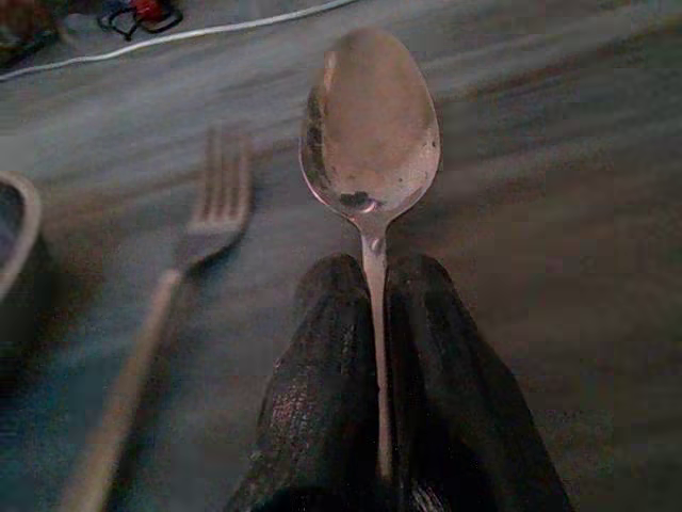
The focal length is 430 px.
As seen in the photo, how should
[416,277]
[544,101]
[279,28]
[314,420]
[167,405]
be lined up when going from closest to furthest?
[314,420] < [416,277] < [167,405] < [544,101] < [279,28]

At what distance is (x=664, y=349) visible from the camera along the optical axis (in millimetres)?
93

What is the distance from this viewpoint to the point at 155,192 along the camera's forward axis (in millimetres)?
188

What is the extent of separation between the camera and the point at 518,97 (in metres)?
0.169

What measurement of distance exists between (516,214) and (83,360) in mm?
137

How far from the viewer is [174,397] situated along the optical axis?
113mm

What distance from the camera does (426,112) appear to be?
125 mm

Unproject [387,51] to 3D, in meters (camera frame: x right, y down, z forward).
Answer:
(0.013, -0.057, 0.123)

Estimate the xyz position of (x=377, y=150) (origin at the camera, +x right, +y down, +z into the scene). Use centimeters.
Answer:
(1.0, -2.9, 12.5)

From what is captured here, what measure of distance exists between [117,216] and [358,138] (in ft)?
0.386

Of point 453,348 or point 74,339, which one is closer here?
point 453,348

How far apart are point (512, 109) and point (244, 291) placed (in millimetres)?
121

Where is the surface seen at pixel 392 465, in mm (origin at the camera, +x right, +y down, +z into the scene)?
(8, 34, 68)

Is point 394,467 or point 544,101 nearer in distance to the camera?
point 394,467

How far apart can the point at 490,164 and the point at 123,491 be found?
140 mm

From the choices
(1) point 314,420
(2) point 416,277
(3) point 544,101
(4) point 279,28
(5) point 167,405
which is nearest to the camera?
(1) point 314,420

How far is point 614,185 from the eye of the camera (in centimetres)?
12.6

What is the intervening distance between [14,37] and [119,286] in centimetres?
45.3

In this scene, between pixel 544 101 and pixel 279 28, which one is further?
pixel 279 28

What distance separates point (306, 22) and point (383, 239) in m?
0.236

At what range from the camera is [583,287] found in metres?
0.107

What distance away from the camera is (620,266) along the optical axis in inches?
4.28

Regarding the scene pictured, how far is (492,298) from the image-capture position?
113 mm
